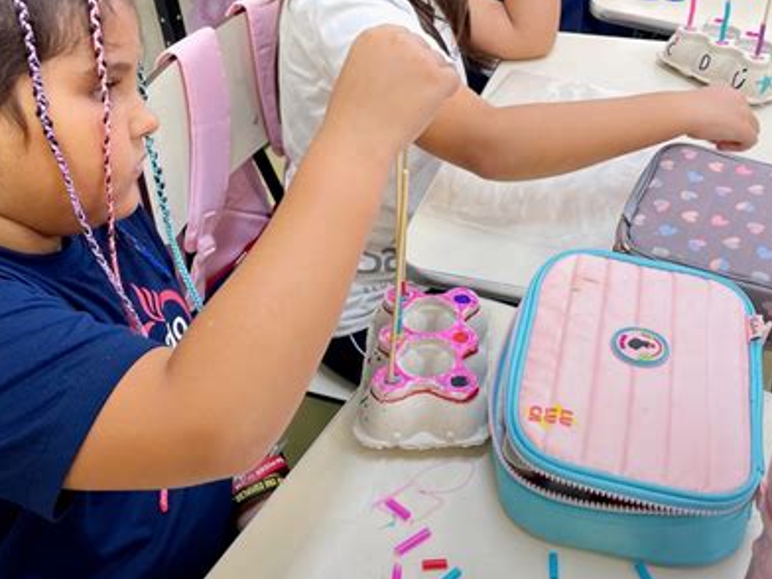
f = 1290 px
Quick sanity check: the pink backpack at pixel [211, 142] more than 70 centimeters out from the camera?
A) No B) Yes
B) Yes
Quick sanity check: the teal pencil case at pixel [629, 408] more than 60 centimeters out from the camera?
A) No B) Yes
B) Yes
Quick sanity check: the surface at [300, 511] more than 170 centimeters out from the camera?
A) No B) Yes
A) No
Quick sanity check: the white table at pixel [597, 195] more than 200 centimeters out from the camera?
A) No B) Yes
A) No
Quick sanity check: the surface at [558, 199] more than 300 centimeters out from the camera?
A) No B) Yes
A) No
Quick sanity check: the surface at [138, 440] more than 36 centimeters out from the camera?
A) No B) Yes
B) Yes
